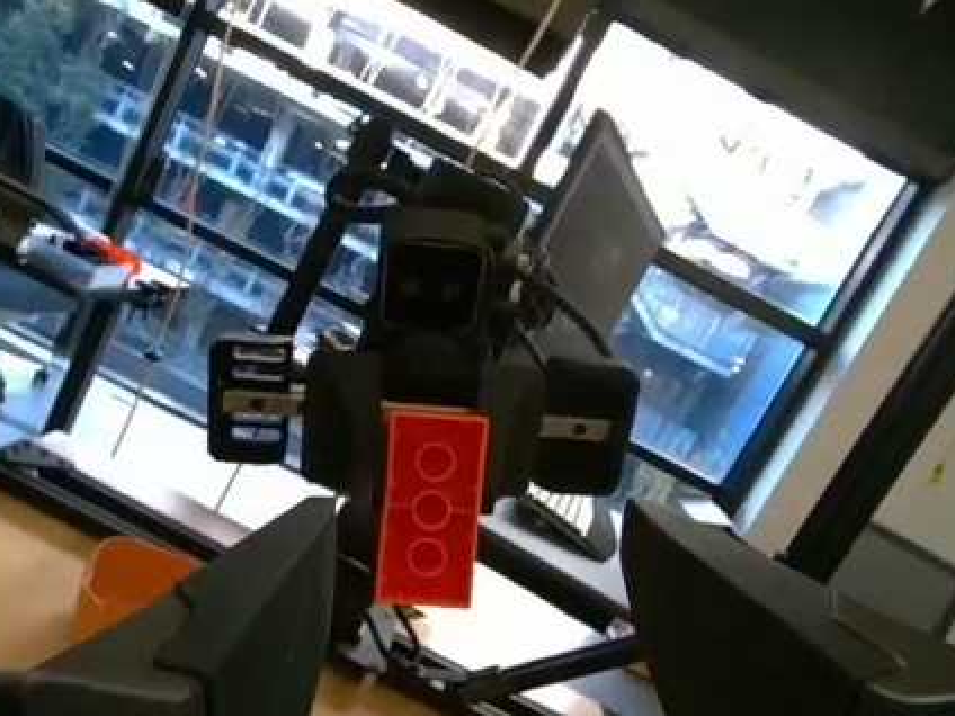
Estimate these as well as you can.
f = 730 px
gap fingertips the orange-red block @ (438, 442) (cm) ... 13.3
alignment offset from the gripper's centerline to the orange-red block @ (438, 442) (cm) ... 0.2 left, then 3.8 down
